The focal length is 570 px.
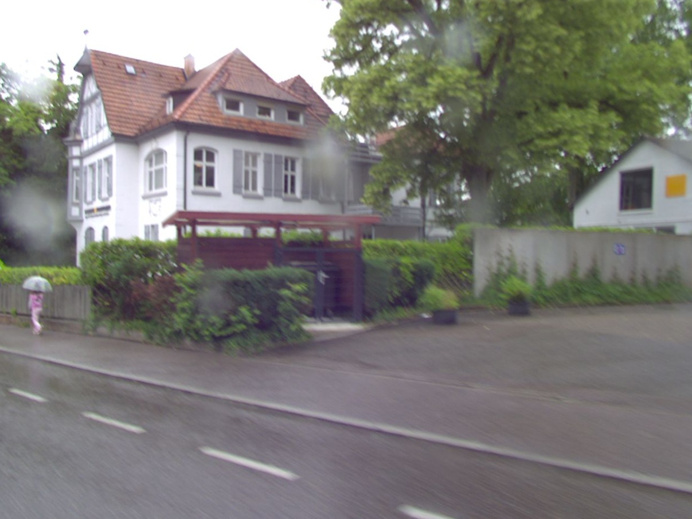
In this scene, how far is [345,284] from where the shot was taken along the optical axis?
44.7ft

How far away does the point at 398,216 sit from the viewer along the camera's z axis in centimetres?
2984

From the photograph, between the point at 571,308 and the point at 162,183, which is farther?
the point at 162,183

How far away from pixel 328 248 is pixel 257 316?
3.14 meters

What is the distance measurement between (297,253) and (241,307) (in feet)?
16.2

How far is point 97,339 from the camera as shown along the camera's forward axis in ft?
38.9

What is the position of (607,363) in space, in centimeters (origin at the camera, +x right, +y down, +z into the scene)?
(343, 135, 816)

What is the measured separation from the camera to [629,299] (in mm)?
18174

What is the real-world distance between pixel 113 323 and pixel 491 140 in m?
18.4

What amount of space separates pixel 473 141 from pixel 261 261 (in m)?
12.7

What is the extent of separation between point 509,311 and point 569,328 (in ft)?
12.8

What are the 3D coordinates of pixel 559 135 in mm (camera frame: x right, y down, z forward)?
(7132, -4100, 20644)

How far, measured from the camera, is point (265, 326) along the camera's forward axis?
1048 cm

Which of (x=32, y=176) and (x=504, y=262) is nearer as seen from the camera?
(x=504, y=262)

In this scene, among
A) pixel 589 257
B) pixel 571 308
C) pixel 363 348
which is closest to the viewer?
pixel 363 348

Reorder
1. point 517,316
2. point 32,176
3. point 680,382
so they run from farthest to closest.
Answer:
1. point 32,176
2. point 517,316
3. point 680,382

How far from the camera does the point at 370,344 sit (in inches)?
402

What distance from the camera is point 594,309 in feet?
51.6

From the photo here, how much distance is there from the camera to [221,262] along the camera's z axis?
38.0 ft

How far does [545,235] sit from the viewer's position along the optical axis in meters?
17.6

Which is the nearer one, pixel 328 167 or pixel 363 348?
pixel 363 348

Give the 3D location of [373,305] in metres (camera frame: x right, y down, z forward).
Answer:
(0.58, 1.00, 12.99)

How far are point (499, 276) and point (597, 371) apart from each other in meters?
9.25
